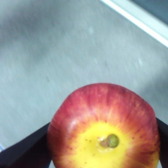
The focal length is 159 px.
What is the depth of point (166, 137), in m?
0.093
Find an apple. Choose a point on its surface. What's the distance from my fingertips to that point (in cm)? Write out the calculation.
Where the fingertips would meet: at (106, 122), depth ≈ 12.3 cm
Apple: at (103, 129), depth ≈ 7.9 cm
Ahead = object depth - fingertip depth = 7.9 - 12.3 = -4.4 cm
Right of the fingertips ≈ -0.1 cm
Down from the fingertips ≈ -0.7 cm
Straight-line distance = √(ahead² + right² + down²) = √((-4.4)² + (-0.1)² + (-0.7)²) = 4.5 cm
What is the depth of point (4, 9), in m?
0.354
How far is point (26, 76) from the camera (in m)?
0.323
